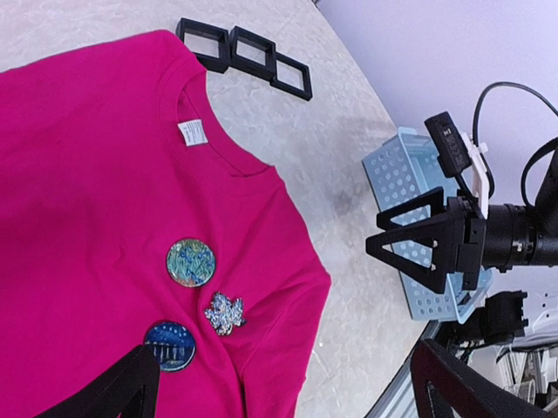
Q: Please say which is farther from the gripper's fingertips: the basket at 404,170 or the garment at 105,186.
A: the basket
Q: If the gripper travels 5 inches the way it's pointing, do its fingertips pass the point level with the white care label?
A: no
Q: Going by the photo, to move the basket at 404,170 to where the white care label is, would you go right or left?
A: left
